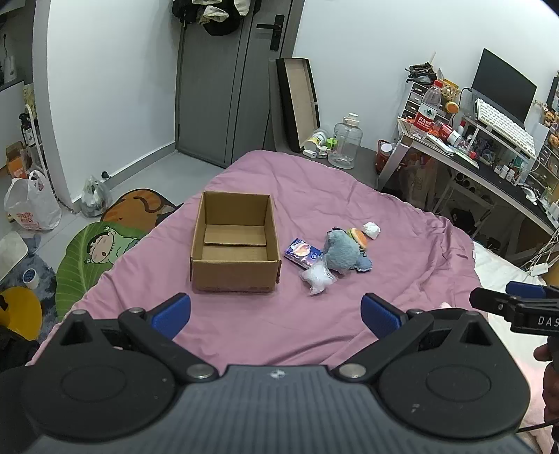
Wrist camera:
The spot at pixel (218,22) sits 99.8 cm from the camera.
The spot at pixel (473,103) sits 79.8 cm from the camera.
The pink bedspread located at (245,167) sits 83.1 cm from the camera.
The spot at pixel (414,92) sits 88.8 cm from the camera.
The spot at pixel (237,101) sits 141.6 cm from the camera.
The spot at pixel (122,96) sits 113.0 cm from the camera.
